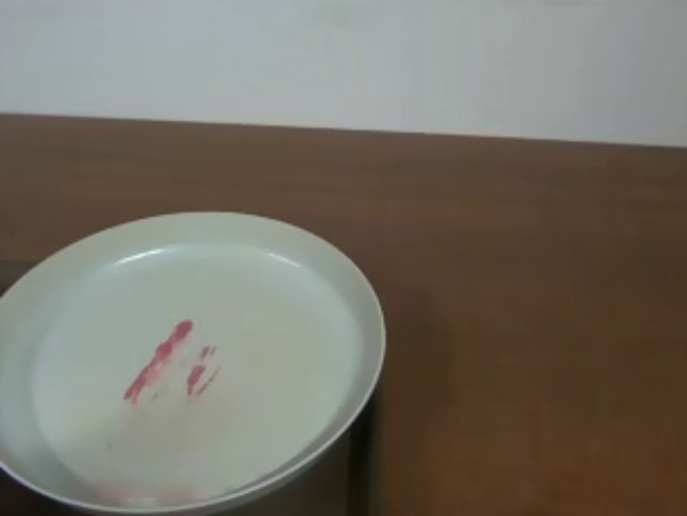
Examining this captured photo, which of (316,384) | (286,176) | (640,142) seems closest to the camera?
(316,384)

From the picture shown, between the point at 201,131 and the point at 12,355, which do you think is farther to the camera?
the point at 201,131

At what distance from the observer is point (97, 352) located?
0.361 metres

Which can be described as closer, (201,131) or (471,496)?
(471,496)

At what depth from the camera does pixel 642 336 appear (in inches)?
15.67

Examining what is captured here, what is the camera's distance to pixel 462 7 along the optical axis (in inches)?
22.60

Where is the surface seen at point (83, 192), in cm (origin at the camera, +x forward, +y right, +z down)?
(53.5, -18.9, -4.8)

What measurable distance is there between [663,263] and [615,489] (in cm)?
19.5

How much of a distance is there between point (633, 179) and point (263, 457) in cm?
38.1

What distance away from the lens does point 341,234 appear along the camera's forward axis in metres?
0.487

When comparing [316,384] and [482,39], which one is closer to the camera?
[316,384]

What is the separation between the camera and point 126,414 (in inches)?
13.12

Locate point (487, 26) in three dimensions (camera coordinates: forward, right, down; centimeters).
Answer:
(57.9, 11.5, -18.5)

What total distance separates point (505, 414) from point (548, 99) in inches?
13.46

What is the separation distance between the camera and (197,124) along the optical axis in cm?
64.4

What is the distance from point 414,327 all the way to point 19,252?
9.93 inches

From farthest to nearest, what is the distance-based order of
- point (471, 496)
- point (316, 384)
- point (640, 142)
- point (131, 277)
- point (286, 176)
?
point (640, 142) → point (286, 176) → point (131, 277) → point (316, 384) → point (471, 496)

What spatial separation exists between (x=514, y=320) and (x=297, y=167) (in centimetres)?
23.3

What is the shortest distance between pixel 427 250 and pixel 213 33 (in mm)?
278

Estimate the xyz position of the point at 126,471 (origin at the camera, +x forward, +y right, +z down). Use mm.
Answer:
(310, -89, 87)

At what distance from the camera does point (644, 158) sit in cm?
59.4

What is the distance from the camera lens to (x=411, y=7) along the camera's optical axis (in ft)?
1.897

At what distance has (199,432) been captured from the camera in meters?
0.326
